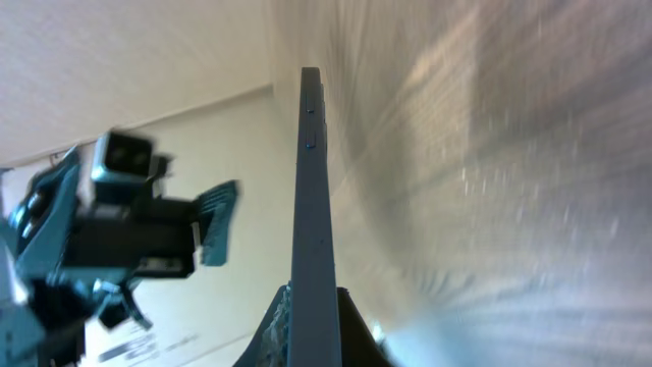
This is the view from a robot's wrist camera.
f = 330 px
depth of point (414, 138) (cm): 28.1
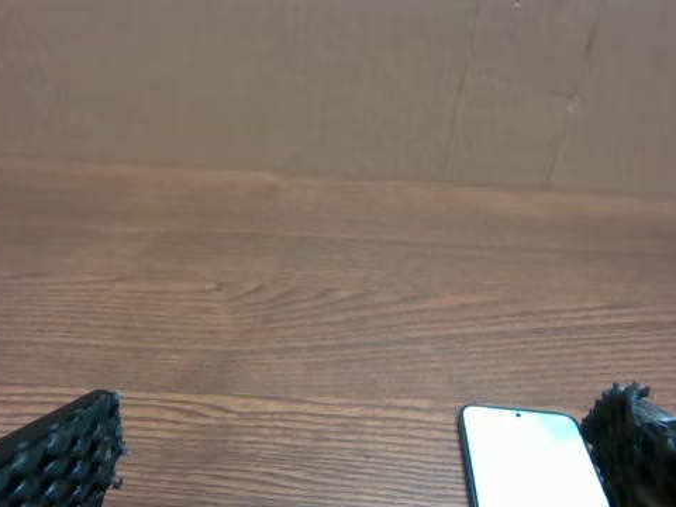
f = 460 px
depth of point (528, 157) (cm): 60.8
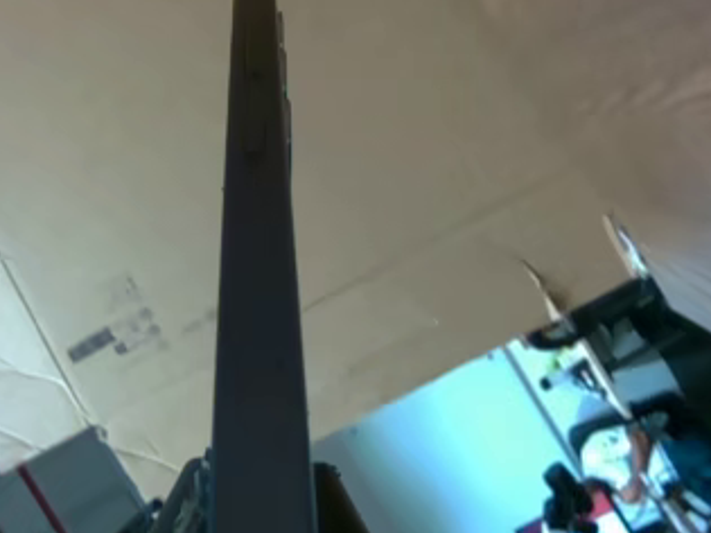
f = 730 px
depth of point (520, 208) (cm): 86.4
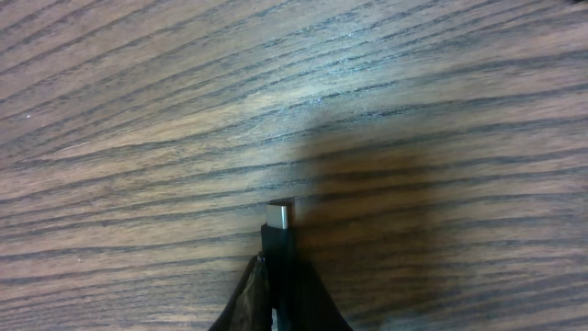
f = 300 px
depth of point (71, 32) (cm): 10.9
